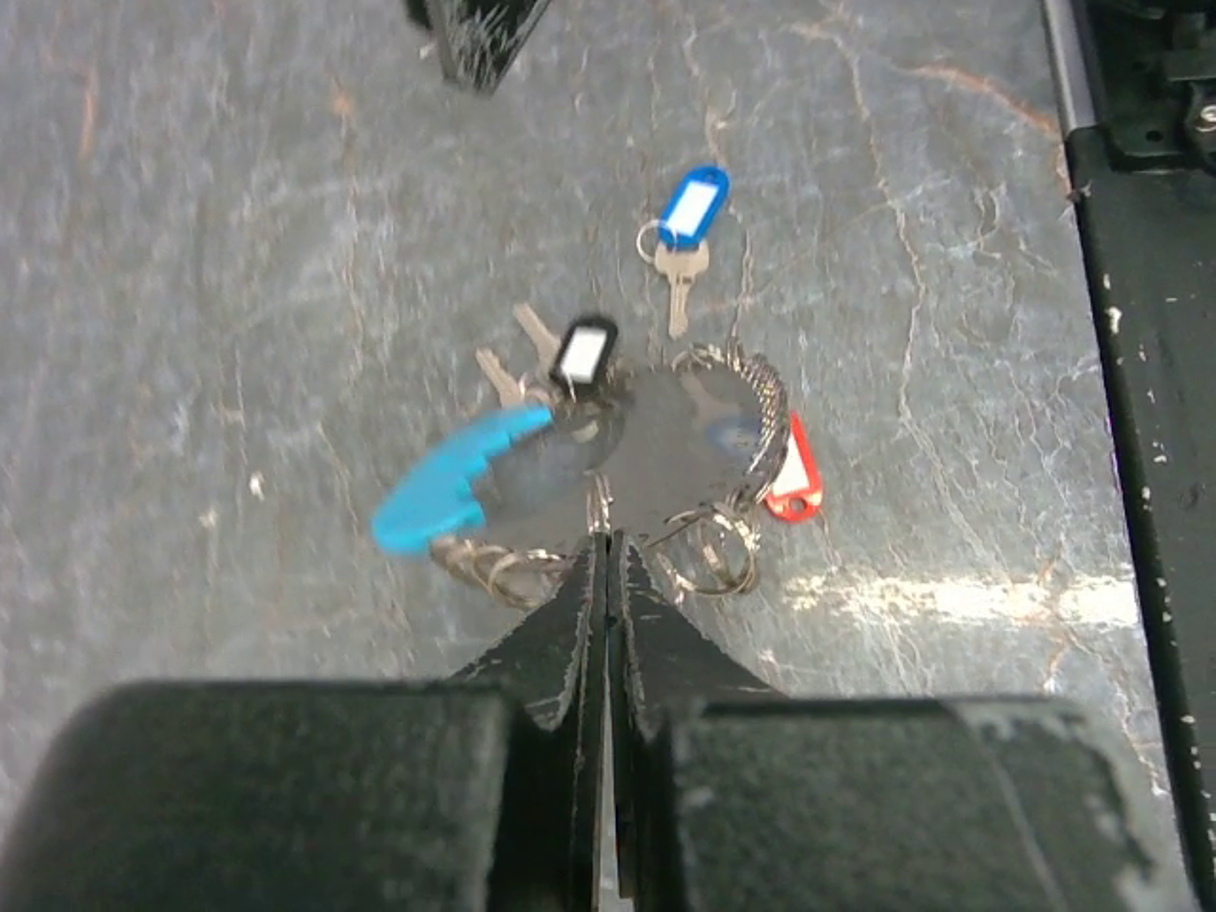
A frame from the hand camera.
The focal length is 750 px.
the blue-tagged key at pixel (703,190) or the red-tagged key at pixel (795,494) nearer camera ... red-tagged key
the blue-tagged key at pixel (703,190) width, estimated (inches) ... 1
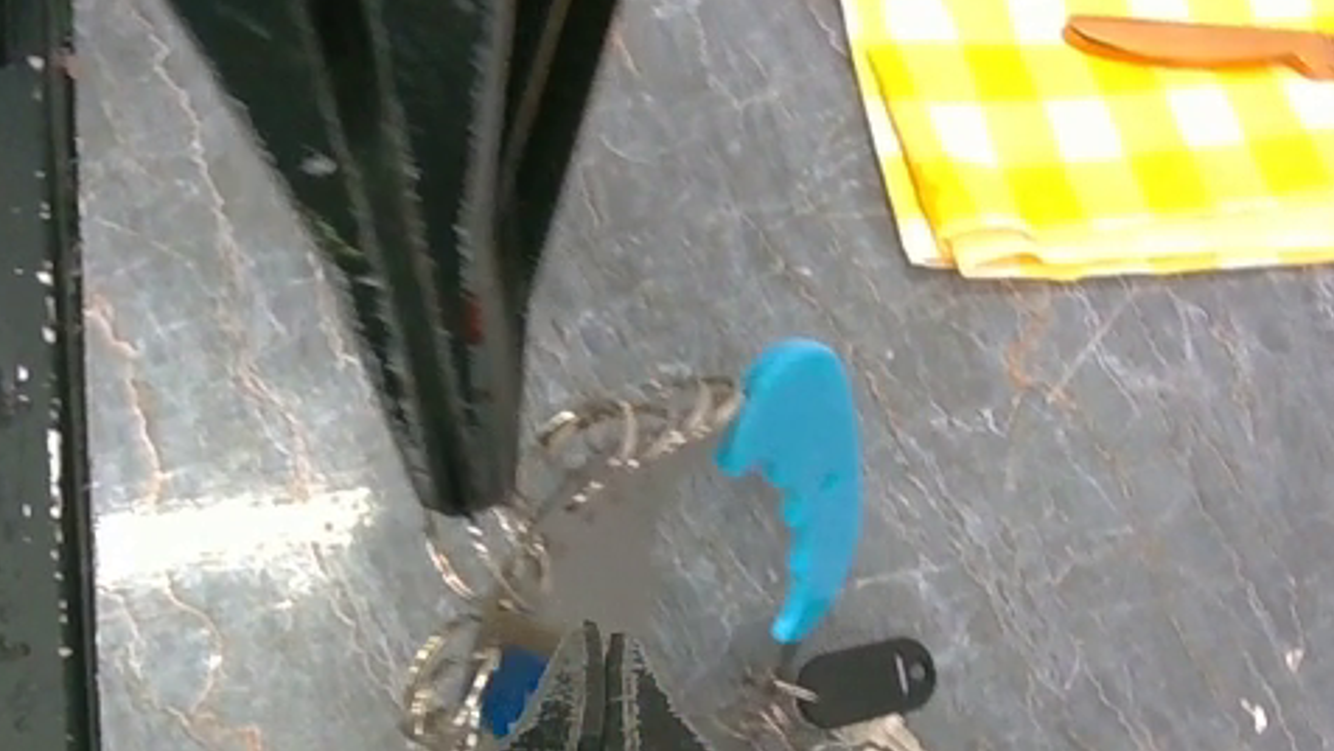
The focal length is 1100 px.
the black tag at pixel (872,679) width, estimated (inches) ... 1
